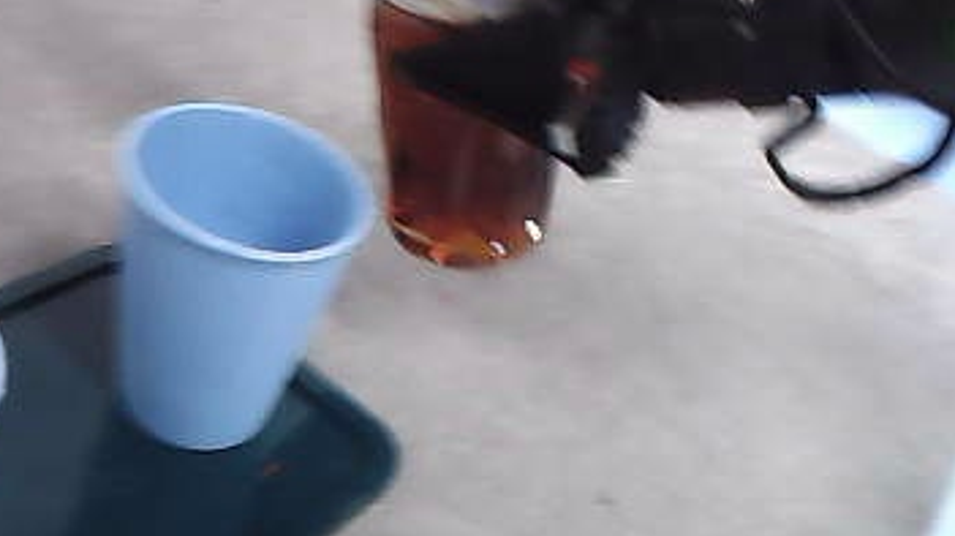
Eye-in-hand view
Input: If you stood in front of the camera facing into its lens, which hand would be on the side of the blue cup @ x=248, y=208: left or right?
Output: right
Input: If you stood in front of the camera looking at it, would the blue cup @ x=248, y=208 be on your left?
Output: no
